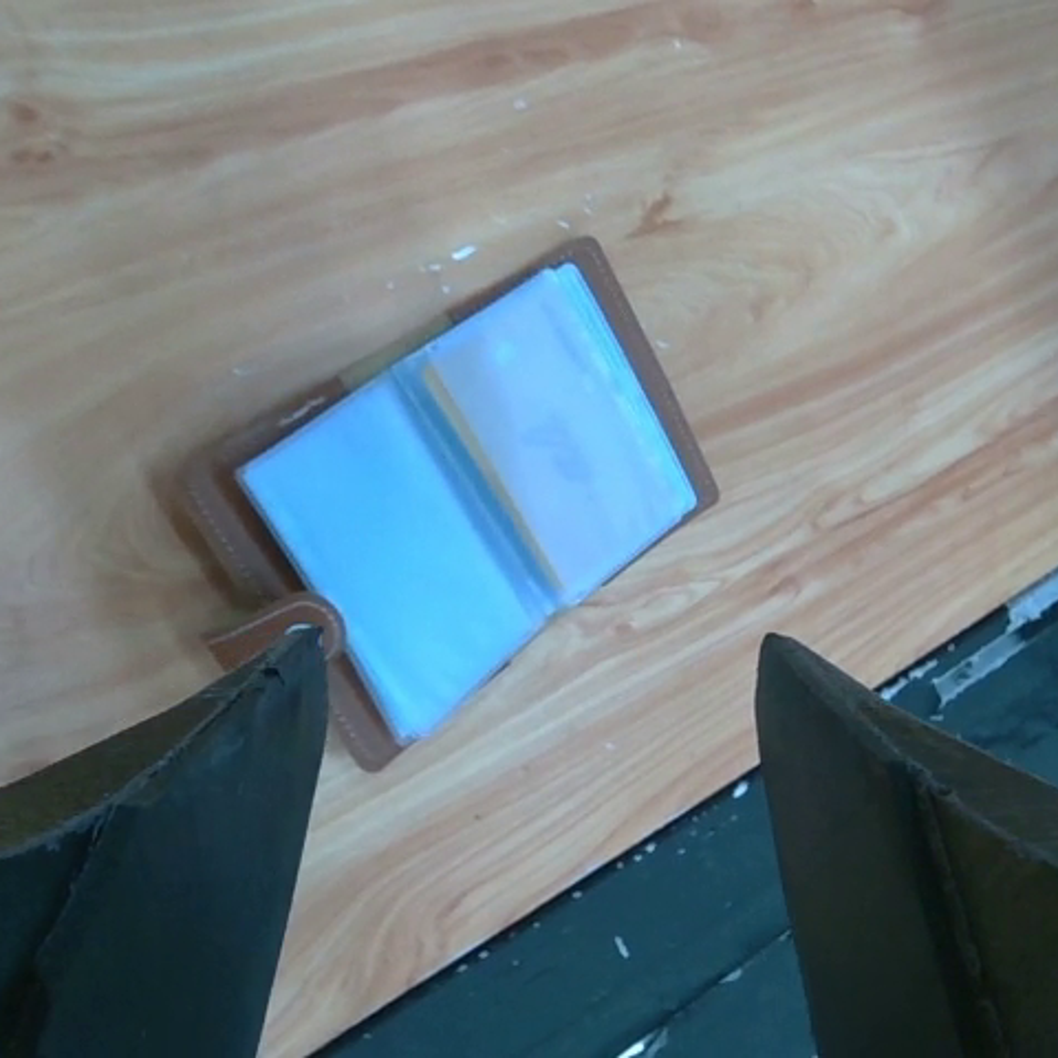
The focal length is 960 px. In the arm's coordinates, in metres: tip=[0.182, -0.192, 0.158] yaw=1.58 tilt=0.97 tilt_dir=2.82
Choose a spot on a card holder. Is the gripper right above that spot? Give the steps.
Card holder: at (281, 600)
Going straight down, the gripper lands at: (344, 599)
Error right in the picture ~ -0.018 m
Error up in the picture ~ 0.000 m
Picture right, in the arm's axes = (cos(yaw), sin(yaw)) = (cos(1.58), sin(1.58)) = (-0.009, 1.000)
Picture up, in the arm's axes = (-sin(yaw), cos(yaw)) = (-1.000, -0.009)
Move = error right * picture right + error up * picture up = -0.018 * (-0.009, 1.000) + 0.000 * (-1.000, -0.009) = (0.000, -0.018) m
Target = tip + move = (0.182, -0.192) + (0.000, -0.018) = (0.182, -0.210) m
Distance to move = sqrt(0.000**2 + (-0.018)**2) = 0.018 m
Lined up (within 0.02 m)? 0.018 < 0.02, so yes
